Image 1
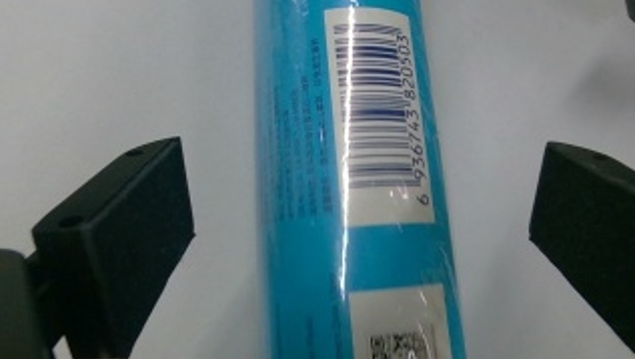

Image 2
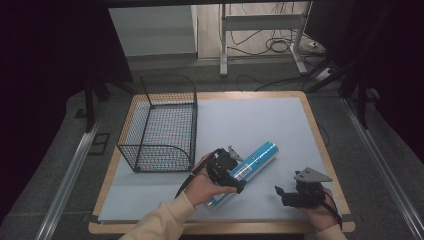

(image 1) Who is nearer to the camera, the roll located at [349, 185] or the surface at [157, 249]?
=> the surface at [157, 249]
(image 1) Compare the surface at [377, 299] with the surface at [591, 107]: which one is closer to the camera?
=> the surface at [377, 299]
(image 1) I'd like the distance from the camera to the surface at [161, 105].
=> 6.9 in
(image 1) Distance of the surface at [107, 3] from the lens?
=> 7.3 in
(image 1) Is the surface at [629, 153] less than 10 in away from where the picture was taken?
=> yes
